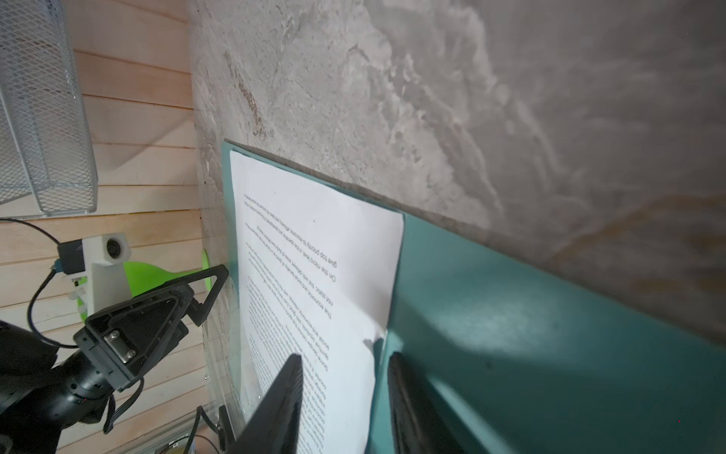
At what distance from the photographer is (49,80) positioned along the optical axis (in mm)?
302

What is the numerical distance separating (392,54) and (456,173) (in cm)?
4.4

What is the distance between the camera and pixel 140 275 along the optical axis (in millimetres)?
407

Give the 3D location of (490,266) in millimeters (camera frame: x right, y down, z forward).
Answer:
(37, 10, 65)

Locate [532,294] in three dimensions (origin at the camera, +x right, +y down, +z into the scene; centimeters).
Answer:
(4.3, 1.5, 5.8)

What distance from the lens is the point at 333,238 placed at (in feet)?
0.397

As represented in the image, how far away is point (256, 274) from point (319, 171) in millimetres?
138

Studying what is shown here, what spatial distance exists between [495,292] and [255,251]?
0.195 m

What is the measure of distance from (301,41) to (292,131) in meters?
0.041

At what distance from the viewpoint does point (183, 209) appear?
0.526 meters

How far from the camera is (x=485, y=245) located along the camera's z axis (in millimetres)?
67

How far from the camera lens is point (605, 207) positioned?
48mm

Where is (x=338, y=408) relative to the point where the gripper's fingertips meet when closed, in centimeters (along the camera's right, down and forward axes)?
(-0.2, 4.0, 3.8)

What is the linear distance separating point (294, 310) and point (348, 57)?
13.6cm

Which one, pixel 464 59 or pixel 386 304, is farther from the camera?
pixel 386 304

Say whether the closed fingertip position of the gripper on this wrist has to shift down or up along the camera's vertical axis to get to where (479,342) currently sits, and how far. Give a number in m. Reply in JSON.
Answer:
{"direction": "up", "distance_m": 0.020}

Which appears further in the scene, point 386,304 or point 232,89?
point 232,89

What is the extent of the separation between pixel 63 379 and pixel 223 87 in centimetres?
31.2

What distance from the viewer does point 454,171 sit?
0.234ft

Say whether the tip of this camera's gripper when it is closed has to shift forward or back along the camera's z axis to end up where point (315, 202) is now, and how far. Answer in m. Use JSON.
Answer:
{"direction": "forward", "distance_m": 0.036}

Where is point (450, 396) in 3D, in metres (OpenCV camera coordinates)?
(0.032, 0.050, 0.078)

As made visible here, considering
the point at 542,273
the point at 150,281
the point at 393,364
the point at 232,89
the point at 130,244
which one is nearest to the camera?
the point at 542,273

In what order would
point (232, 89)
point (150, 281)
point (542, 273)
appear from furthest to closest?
point (150, 281) > point (232, 89) > point (542, 273)

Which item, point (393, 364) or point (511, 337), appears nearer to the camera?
point (511, 337)

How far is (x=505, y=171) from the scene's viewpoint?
2.41 inches

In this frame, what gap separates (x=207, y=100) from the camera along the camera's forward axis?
12.42 inches

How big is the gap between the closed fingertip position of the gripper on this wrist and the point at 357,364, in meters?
0.024
